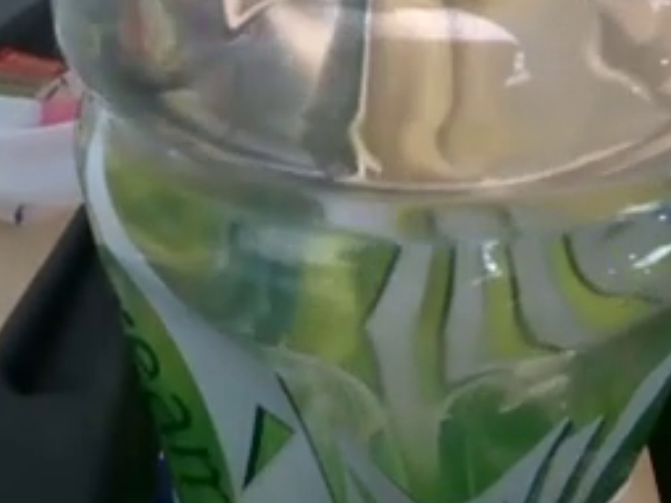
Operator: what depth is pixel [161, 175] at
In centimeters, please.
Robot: 7.5 centimeters
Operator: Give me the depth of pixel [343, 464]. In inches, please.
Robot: 3.2 inches
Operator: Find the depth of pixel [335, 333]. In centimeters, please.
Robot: 7.3 centimeters
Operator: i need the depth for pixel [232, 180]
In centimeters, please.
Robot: 7.2 centimeters
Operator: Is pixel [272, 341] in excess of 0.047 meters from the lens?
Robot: Yes
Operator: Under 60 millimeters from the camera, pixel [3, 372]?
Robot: No
